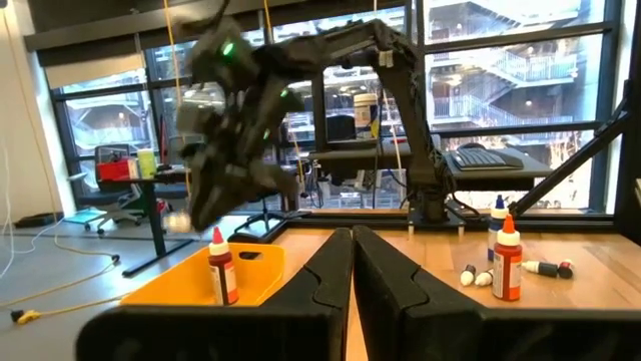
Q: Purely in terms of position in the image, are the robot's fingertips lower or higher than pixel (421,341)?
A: Higher
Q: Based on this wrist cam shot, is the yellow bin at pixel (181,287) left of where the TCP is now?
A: Yes
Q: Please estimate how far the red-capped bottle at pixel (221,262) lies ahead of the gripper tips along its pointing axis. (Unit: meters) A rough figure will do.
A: About 0.31 meters
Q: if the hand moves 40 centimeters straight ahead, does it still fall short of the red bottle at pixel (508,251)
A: No
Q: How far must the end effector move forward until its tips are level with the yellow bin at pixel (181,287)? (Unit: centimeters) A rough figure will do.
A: About 28 centimeters
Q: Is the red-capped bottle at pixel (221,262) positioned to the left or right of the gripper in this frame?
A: Left
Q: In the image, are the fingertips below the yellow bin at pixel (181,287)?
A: No
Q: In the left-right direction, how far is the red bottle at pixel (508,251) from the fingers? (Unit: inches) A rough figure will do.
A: 9 inches right
